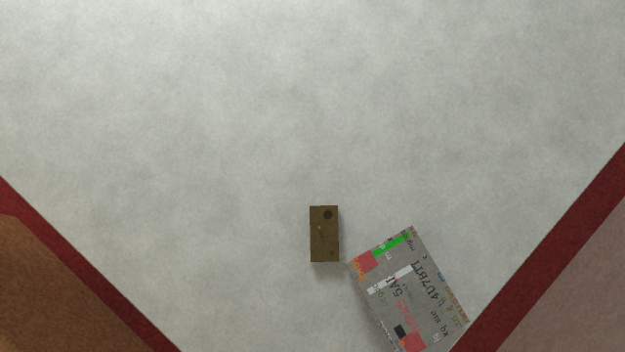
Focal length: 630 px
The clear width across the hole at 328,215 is 1.4 cm.
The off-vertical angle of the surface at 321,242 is 90 degrees.
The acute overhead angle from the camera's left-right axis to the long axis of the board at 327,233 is 89 degrees.
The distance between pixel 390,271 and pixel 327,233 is 11.6 cm.
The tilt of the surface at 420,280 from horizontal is 0 degrees.
